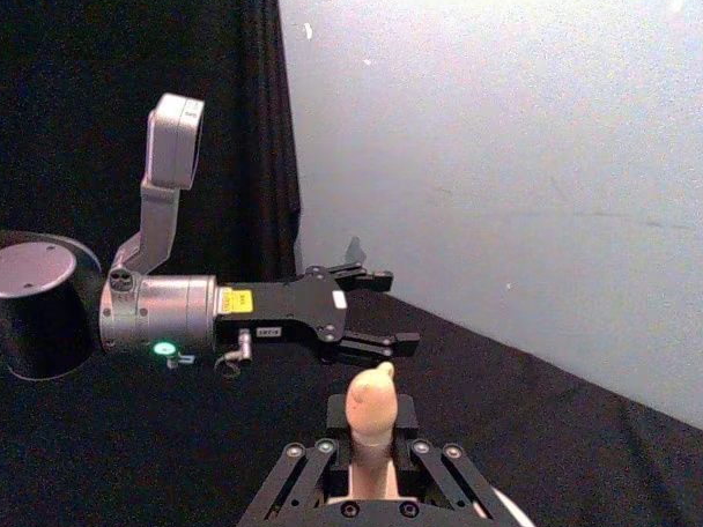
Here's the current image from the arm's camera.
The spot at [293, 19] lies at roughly 879 millimetres from the camera.
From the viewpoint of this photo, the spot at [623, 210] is 437 millimetres away.
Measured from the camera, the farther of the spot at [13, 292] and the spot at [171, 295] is the spot at [171, 295].
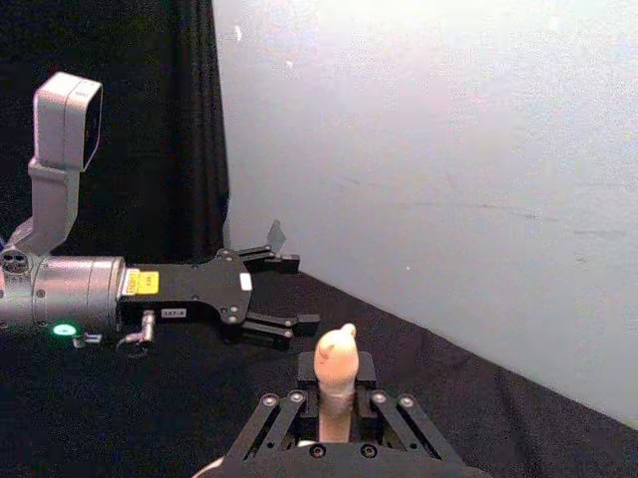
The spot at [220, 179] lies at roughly 926 millimetres from the camera.
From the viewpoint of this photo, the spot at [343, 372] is 136 millimetres away.
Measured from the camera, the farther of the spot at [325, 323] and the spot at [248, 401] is the spot at [325, 323].
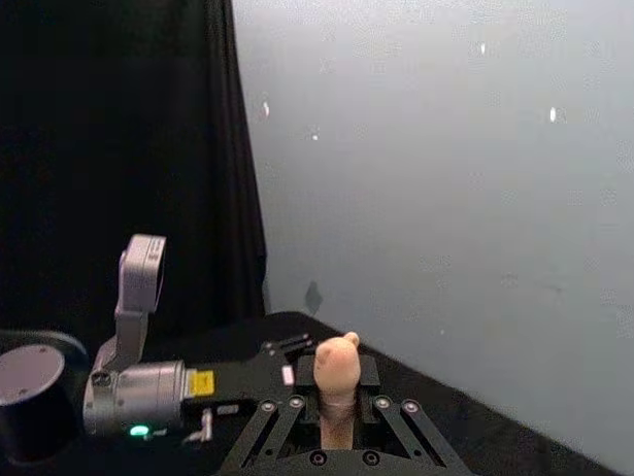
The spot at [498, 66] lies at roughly 452 millimetres from the camera.
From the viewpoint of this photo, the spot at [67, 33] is 797 millimetres away.
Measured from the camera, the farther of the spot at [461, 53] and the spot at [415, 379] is the spot at [415, 379].
